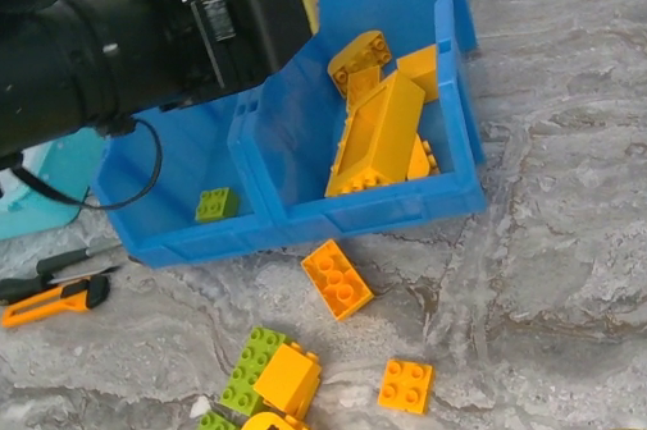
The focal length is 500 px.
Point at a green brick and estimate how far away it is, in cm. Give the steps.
Pixel: (213, 204)
Edges: (197, 204), (238, 204)
Span in the image = 238 - 197 = 41 px
Actual span ~ 3.9 cm
Depth = focal length * actual span / span in the image = 500 * 3.9 / 41 = 47.6 cm
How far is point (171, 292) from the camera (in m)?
0.476
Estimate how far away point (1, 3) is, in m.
0.205
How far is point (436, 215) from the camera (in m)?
0.354
